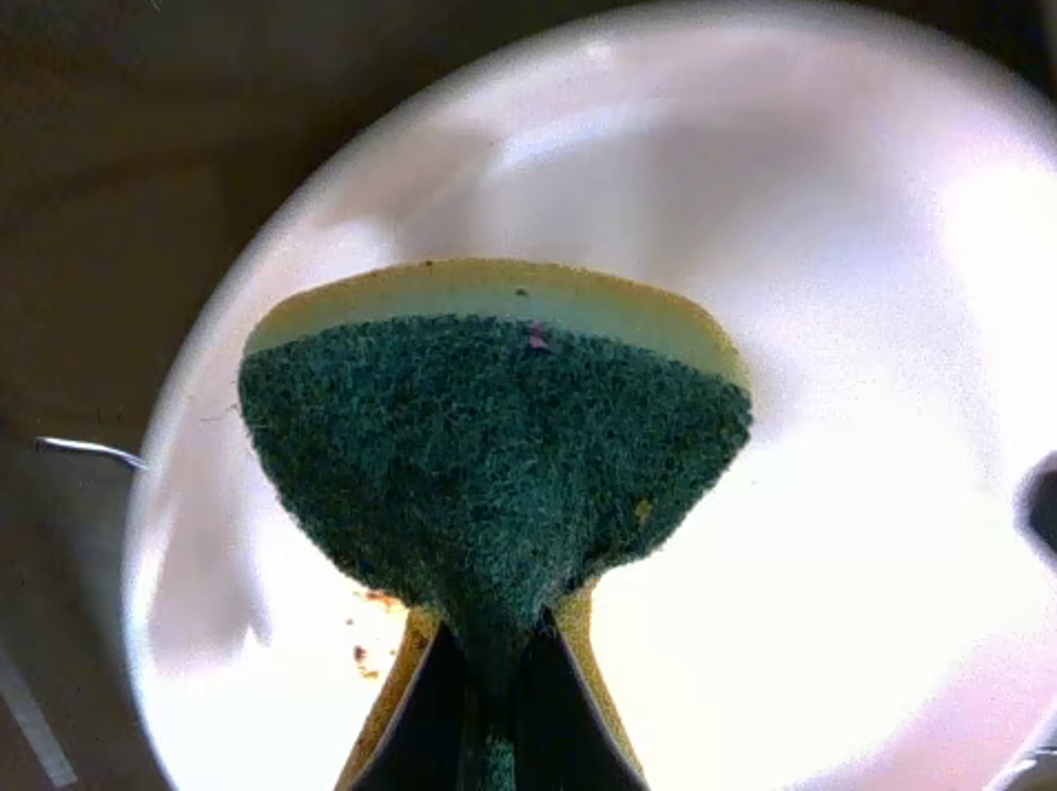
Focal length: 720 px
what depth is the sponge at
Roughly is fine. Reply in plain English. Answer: Looks like 79 millimetres.
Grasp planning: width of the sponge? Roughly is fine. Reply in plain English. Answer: Best guess: 48 millimetres.
